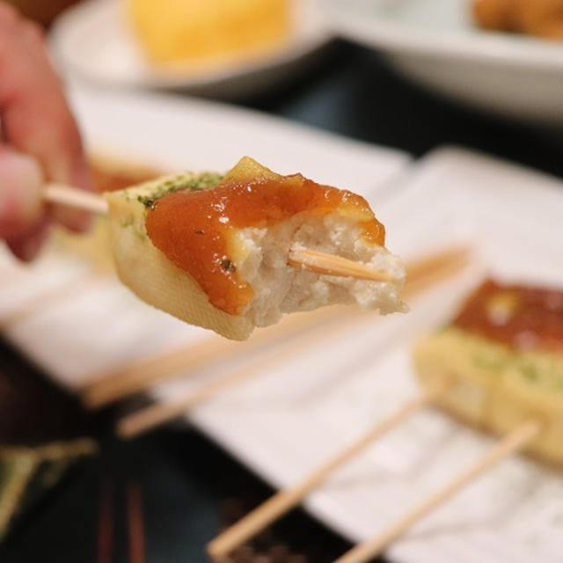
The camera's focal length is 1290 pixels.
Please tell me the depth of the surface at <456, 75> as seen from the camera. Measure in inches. 16.6 in
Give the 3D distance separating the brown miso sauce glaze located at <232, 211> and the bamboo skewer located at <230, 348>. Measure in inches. 6.2 in
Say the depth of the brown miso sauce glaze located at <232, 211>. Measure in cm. 22.4 cm
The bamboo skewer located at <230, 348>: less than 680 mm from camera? yes
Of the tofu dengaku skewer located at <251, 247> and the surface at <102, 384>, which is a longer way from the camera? the surface at <102, 384>
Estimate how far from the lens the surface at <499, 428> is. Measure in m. 0.335 m
